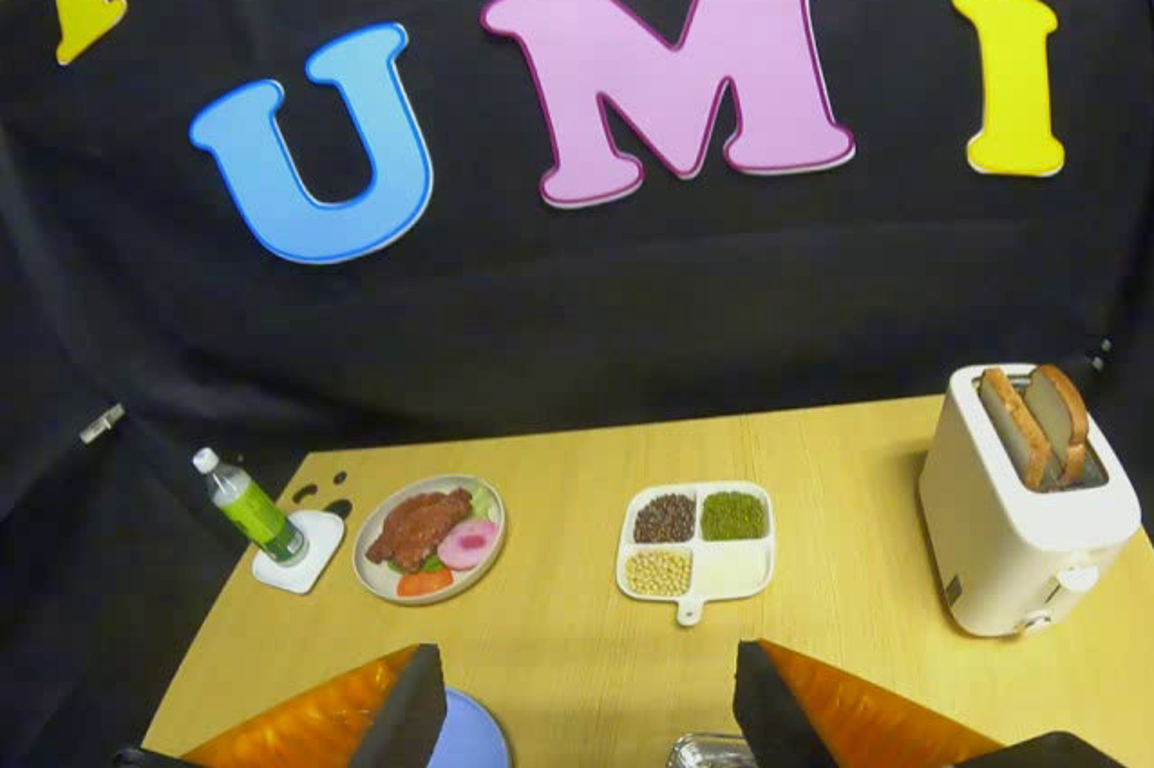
What's the camera depth reading for the white divided tray? (Unit: centimetres) A rough figure will do. Just the number. -> 58
Edge to edge, how wide is the white divided tray? (Unit: centimetres) A rough figure will do. Just the number. -> 16
Give the depth of the green-labelled bottle relative to the camera. (Unit: centimetres) A rough figure will do. Just the number. -> 68
the depth at the white toaster? (Unit: centimetres) A rough figure will do. Just the number. -> 32
